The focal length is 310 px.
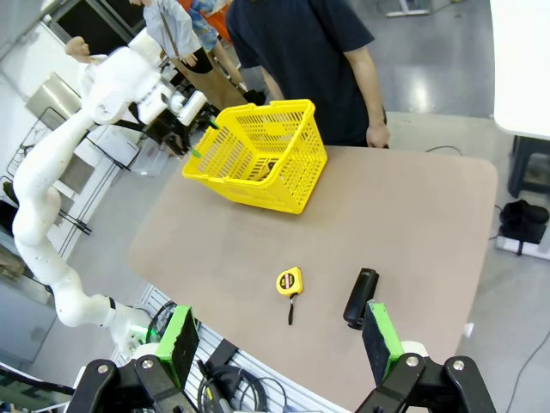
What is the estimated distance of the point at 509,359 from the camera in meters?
0.762

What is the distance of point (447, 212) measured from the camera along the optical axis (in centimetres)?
56.6

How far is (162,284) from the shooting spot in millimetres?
983

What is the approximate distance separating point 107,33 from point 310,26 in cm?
376.3

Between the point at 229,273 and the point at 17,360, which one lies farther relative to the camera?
the point at 17,360

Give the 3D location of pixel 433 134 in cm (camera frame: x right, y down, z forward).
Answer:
(93.0, -46.6, 158.3)

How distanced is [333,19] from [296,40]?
11.9 cm

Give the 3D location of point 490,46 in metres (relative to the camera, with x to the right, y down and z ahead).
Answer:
(1.593, -1.227, 1.622)

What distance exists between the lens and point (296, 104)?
712mm

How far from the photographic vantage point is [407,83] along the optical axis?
195.0 centimetres

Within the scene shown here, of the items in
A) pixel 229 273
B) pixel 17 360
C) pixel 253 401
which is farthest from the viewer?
pixel 17 360

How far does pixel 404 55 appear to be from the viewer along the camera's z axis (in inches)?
82.83

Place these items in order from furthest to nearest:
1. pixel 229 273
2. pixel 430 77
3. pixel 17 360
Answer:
pixel 17 360 > pixel 430 77 > pixel 229 273

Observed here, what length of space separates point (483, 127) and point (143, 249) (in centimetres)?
177.8

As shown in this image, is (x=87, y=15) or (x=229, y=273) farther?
(x=87, y=15)

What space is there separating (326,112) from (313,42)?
0.232 metres

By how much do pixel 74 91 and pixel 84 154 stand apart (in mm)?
798

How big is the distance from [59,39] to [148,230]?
10.998 ft

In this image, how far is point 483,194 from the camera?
0.529 m

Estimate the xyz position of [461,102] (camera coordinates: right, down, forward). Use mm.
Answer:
(1187, -704, 1605)

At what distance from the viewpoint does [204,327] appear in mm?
848

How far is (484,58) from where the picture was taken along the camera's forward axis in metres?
1.619
